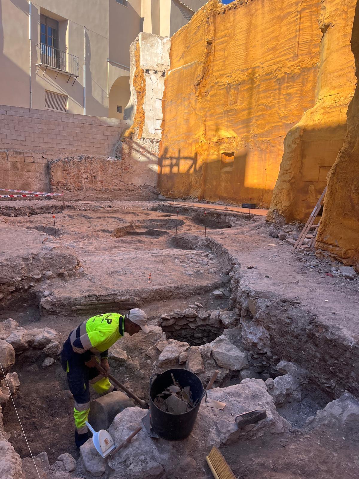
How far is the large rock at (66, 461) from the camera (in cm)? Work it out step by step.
Opposite edges: (61, 454), (74, 470)
True size ≈ 16.0 cm
Size in pixels = √((74 − 61)² + (470 − 454)²) = 21 px
Focal length ≈ 320 px
Depth = focal length × true size / size in pixels = 320 × 16.0 / 21 = 243.8 cm
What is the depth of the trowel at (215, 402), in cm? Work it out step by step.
Opposite edges: (214, 371), (222, 409)
True size ≈ 33.4 cm
Size in pixels = √((222 − 214)² + (409 − 371)²) = 39 px
Depth = focal length × true size / size in pixels = 320 × 33.4 / 39 = 274.1 cm
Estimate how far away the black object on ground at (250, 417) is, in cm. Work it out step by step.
Opposite edges: (235, 422), (266, 412)
True size ≈ 25.6 cm
Size in pixels = √((266 − 235)² + (422 − 412)²) = 33 px
Depth = focal length × true size / size in pixels = 320 × 25.6 / 33 = 248.2 cm
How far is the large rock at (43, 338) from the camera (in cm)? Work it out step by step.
Opposite edges: (28, 338), (57, 338)
True size ≈ 35.5 cm
Size in pixels = 57 − 28 = 29 px
Depth = focal length × true size / size in pixels = 320 × 35.5 / 29 = 391.7 cm
